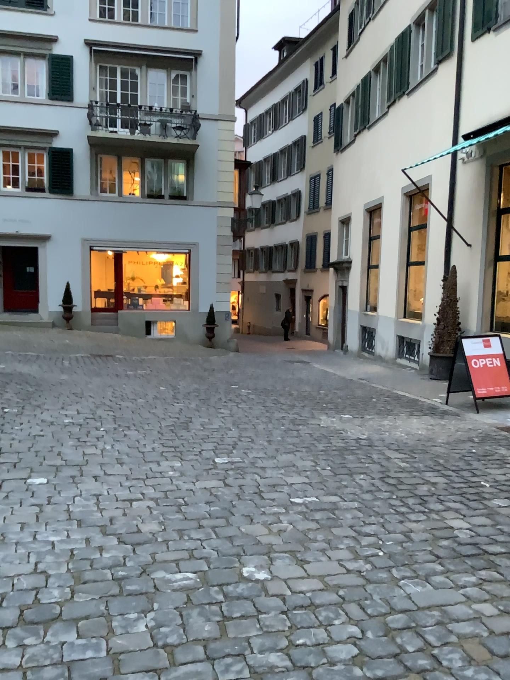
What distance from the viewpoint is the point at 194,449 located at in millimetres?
4695

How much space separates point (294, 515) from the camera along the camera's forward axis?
3379 millimetres

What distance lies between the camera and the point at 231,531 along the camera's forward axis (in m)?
3.09

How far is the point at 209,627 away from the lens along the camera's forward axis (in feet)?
7.15

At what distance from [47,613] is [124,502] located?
119cm

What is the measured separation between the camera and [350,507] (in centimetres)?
356

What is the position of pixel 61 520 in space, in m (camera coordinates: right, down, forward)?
(-1.04, 1.02, 3.06)

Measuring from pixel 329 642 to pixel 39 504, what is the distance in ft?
6.22

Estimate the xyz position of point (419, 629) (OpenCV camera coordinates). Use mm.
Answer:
(660, 1183, 2256)

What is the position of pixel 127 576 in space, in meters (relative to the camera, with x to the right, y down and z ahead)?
(-0.56, 1.09, 2.52)

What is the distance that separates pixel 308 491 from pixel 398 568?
1.12 meters

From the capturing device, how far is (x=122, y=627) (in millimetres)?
2152

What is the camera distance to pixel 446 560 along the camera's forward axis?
2865 millimetres

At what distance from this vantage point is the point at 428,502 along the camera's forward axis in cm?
370

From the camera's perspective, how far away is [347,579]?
262 cm
